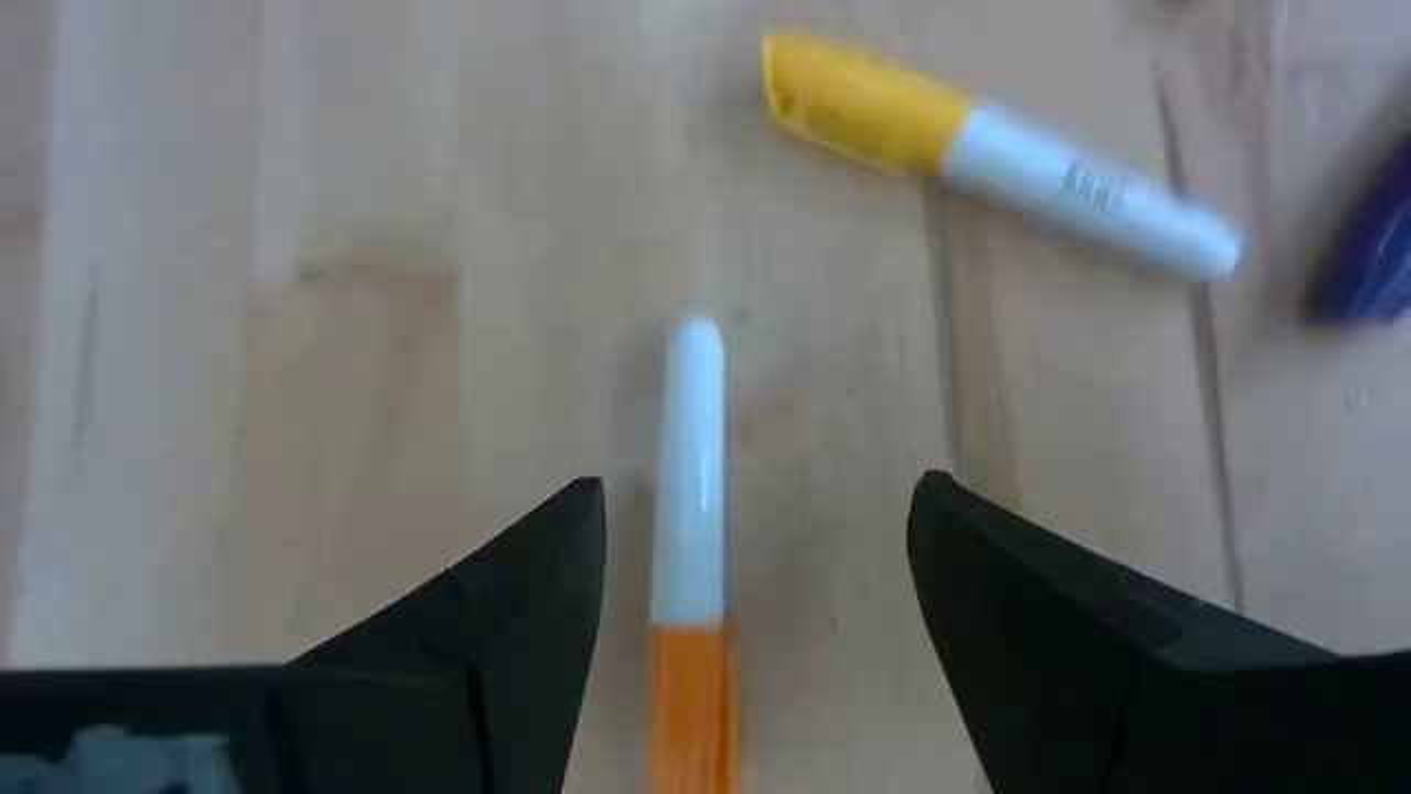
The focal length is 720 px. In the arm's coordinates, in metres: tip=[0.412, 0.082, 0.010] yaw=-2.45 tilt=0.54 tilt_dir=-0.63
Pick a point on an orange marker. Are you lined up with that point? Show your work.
Orange marker: at (691, 550)
Going straight down, the gripper lands at: (776, 517)
Offset right in the picture ≈ -0.014 m
Offset up in the picture ≈ -0.006 m
Picture right, in the arm's axes = (cos(yaw), sin(yaw)) = (cos(-2.45), sin(-2.45)) = (-0.770, -0.638)
Picture up, in the arm's axes = (-sin(yaw), cos(yaw)) = (0.638, -0.770)
Move = offset right × picture right + offset up × picture up = -0.014 × (-0.770, -0.638) + (-0.006) × (0.638, -0.770) = (0.007, 0.014) m
Goal = tip + move = (0.412, 0.082) + (0.007, 0.014) = (0.419, 0.096) m
Distance to move = √(0.007² + 0.014²) = 0.016 m
Lined up (within 0.02 m)? 0.016 < 0.02, so yes
